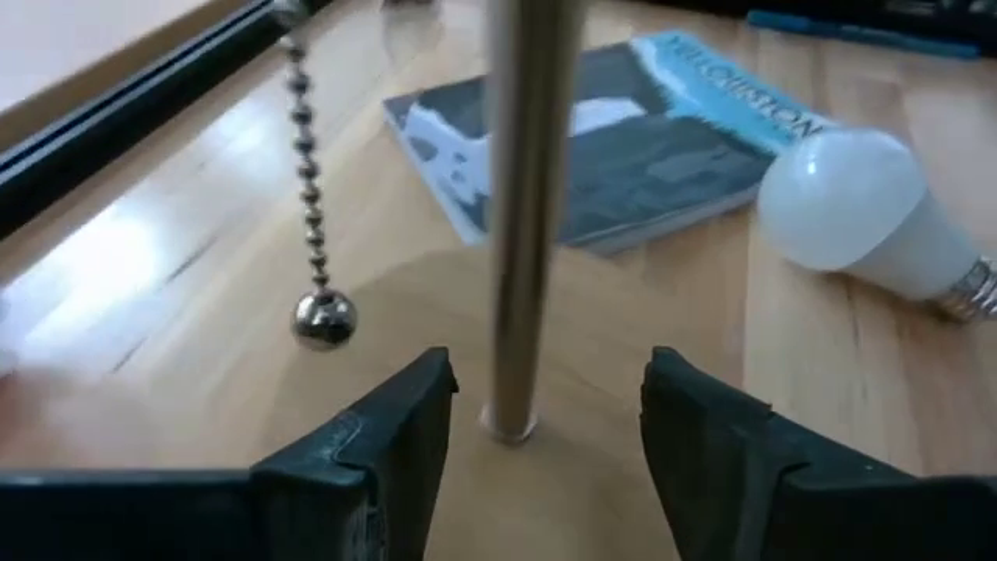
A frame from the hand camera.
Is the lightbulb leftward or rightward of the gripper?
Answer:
right
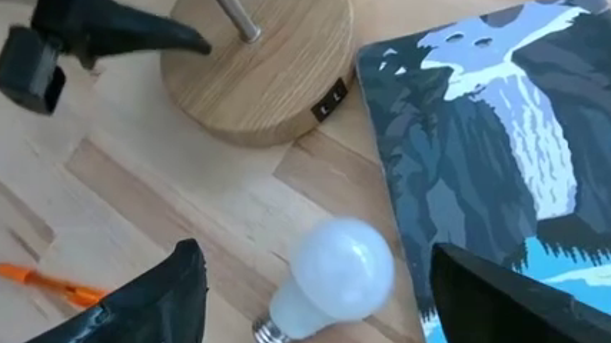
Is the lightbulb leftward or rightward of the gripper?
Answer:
right
